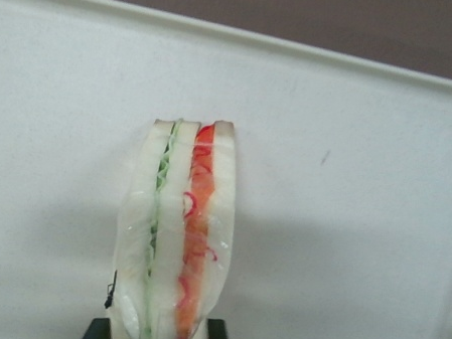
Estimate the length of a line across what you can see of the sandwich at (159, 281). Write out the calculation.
True span ~ 4.7 cm
Edge pixels: (114, 275), (222, 290)
Span in the image = sqrt((222 - 114)**2 + (290 - 275)**2) = 109 px
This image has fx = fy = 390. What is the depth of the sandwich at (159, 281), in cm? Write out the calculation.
Distance from the camera = focal length * true span / span in the image = 390 * 4.7 / 109 = 16.8 cm
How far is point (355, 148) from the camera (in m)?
0.232
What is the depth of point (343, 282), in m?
0.245
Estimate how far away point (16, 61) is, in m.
0.214
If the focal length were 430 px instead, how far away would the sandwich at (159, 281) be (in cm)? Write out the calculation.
Distance from the camera = focal length * true span / span in the image = 430 * 4.7 / 109 = 18.5 cm
